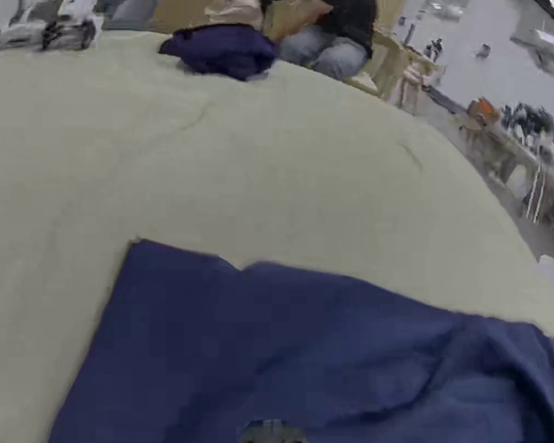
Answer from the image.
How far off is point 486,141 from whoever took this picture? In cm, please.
373.1 cm

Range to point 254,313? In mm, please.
216 mm

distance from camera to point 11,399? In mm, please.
117 mm

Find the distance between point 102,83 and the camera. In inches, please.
18.1 in

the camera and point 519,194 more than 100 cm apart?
yes

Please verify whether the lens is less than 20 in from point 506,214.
no

